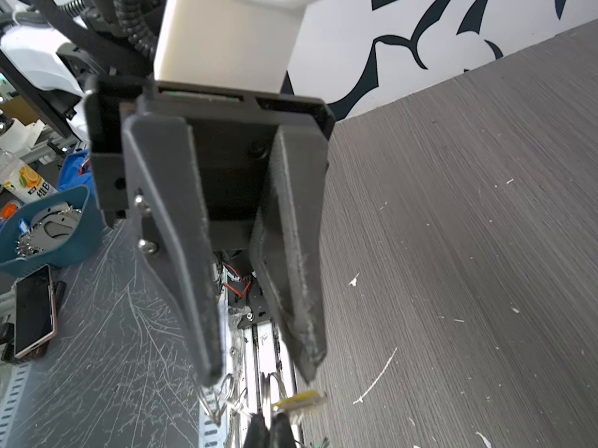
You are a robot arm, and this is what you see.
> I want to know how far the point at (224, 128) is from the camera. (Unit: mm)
118mm
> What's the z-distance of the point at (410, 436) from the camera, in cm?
33cm
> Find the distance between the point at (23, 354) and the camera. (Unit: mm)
498mm
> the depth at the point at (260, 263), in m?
0.15m
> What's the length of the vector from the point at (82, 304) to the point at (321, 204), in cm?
62cm
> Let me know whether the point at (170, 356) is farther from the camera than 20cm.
yes
